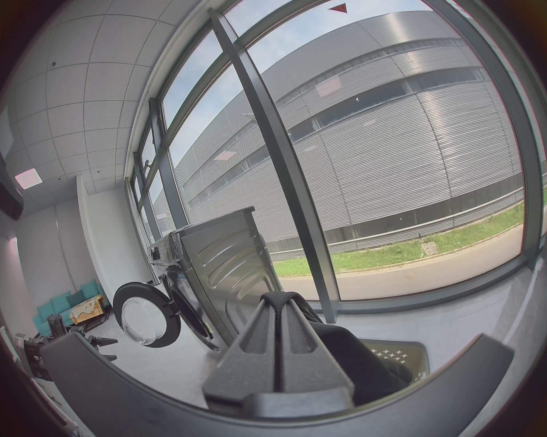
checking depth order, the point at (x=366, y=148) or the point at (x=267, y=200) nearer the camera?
point at (x=366, y=148)
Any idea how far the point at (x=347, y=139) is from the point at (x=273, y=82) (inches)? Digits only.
21.4
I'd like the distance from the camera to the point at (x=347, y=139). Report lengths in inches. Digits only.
23.5
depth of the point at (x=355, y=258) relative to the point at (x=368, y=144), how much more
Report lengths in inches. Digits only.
7.4
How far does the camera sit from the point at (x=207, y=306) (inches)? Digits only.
16.3
